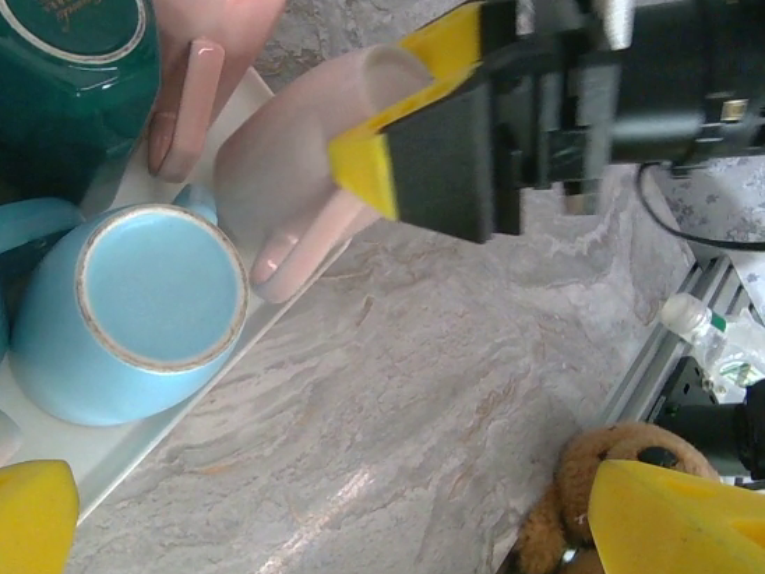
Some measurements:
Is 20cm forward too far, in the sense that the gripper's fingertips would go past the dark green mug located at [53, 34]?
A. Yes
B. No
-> A
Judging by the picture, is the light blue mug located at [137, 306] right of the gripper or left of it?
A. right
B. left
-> B
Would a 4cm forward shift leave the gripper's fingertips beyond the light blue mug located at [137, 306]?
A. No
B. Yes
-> A
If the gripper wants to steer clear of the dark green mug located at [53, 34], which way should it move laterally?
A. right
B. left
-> A
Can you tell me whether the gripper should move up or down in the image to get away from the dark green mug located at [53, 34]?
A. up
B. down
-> B
